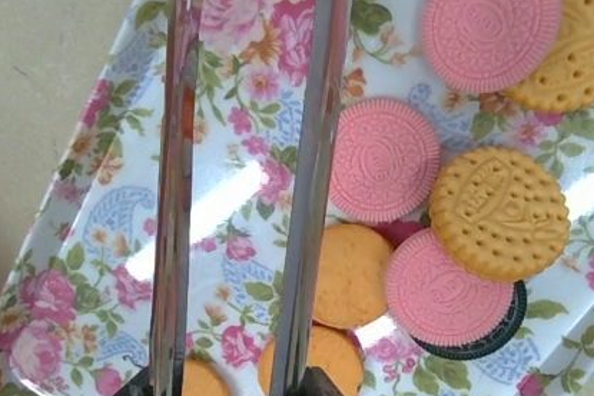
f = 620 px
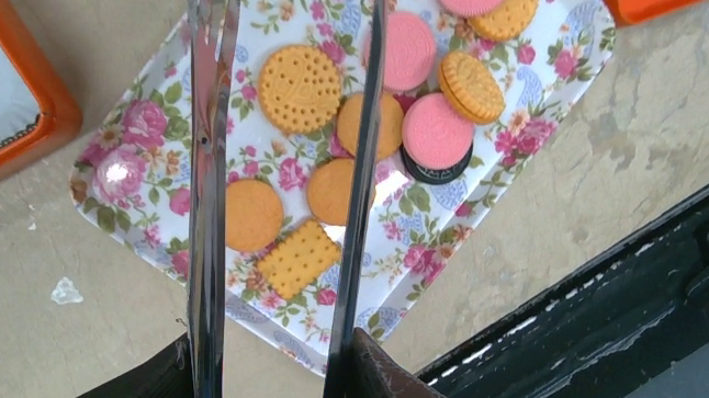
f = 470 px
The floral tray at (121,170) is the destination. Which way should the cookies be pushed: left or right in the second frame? left
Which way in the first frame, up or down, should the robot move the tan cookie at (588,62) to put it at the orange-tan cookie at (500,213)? down
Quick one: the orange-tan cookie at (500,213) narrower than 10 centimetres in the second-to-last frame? Yes
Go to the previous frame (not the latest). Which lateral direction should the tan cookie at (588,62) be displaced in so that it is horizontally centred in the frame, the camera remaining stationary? left
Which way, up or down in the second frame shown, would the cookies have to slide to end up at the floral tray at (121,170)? down
